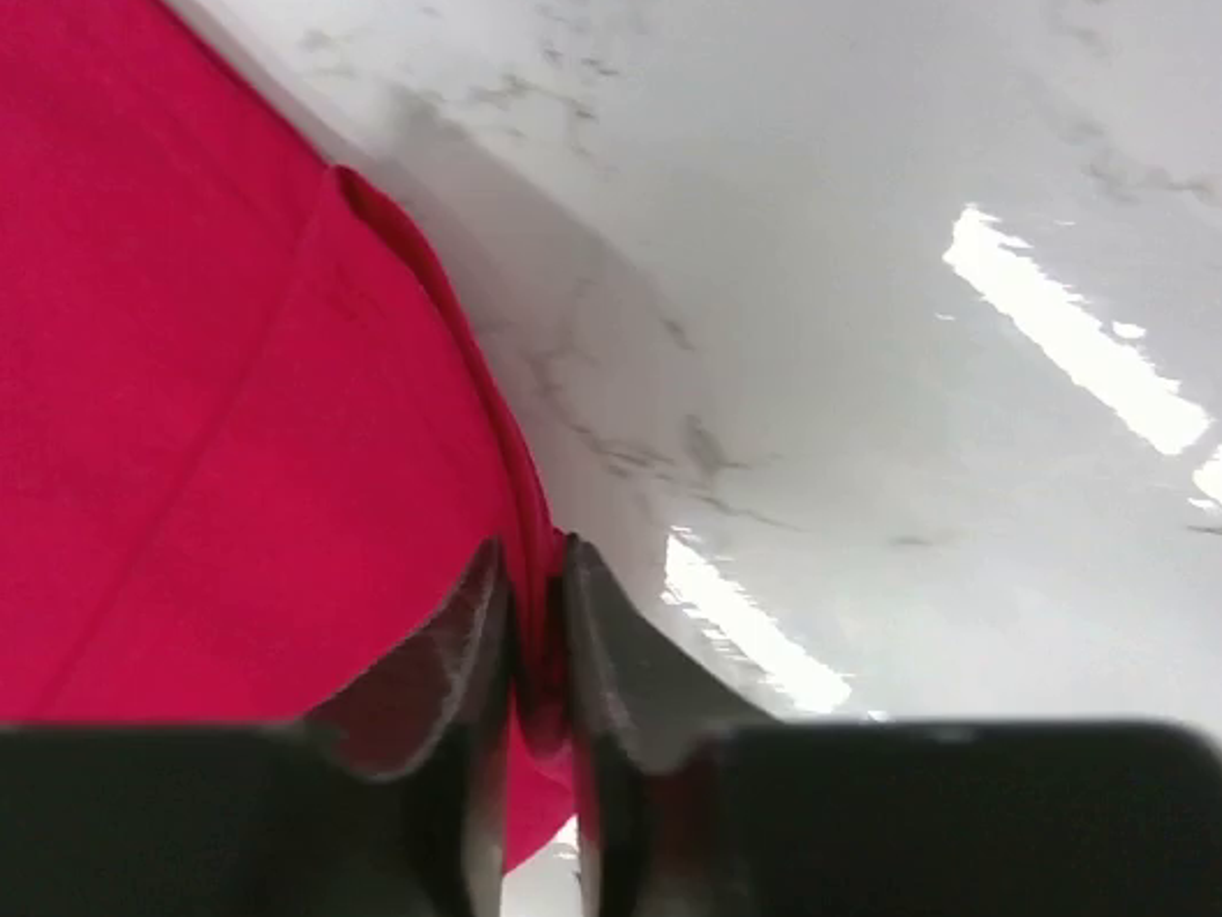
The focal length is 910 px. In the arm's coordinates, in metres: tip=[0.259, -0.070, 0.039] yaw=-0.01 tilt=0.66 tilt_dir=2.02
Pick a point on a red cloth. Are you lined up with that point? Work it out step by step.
Red cloth: at (165, 434)
Going straight down, the gripper lands at: (586, 504)
Offset right in the picture: about -0.092 m
Offset up in the picture: about 0.009 m
Picture right, in the arm's axes = (cos(yaw), sin(yaw)) = (cos(-0.01), sin(-0.01)) = (1.000, -0.010)
Picture up, in the arm's axes = (-sin(yaw), cos(yaw)) = (0.010, 1.000)
Move = offset right * picture right + offset up * picture up = -0.092 * (1.000, -0.010) + 0.009 * (0.010, 1.000) = (-0.092, 0.010) m
Target = tip + move = (0.259, -0.070) + (-0.092, 0.010) = (0.167, -0.060) m
Distance to move = sqrt((-0.092)^2 + 0.010^2) = 0.093 m
Lined up (within 0.02 m)? 0.093 >= 0.02, so no
